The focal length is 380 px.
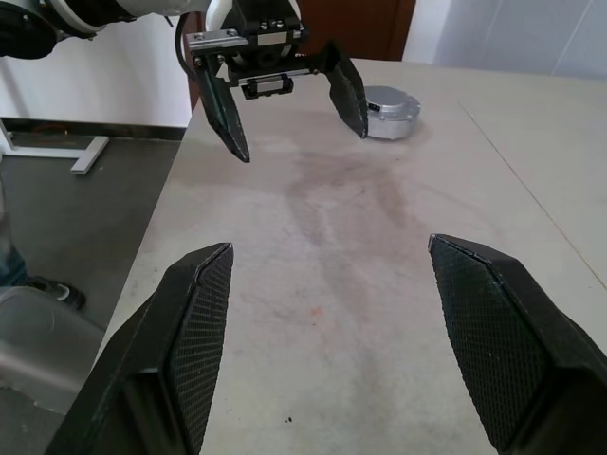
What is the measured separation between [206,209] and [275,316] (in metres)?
0.12

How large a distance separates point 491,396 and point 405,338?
18.0cm

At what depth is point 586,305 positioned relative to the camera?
27.3 cm

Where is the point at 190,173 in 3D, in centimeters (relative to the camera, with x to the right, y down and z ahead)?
(-10.7, -5.3, 36.8)

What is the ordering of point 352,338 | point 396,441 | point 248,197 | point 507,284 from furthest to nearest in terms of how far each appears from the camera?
point 248,197, point 352,338, point 396,441, point 507,284

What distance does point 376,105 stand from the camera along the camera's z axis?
43.9 cm

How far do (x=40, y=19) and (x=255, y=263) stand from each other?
26.4 centimetres

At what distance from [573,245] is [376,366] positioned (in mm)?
225

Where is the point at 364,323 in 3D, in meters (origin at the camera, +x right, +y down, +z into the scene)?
(0.044, 0.065, 0.253)

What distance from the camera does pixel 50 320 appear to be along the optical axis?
409 mm

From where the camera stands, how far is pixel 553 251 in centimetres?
31.6

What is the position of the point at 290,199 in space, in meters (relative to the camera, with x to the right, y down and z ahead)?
(-0.008, -0.026, 0.347)

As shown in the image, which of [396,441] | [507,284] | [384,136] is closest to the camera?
[507,284]

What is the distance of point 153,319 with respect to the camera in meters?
0.07

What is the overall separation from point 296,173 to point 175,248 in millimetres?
147

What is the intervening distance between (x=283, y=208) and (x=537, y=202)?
25.3cm

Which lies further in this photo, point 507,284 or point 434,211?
point 434,211

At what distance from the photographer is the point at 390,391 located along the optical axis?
0.717 ft

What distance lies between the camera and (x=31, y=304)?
1.330ft

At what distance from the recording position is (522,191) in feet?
1.25

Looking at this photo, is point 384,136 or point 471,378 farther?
point 384,136

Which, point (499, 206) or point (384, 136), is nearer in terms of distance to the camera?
point (499, 206)

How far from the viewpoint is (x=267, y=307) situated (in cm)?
25.8
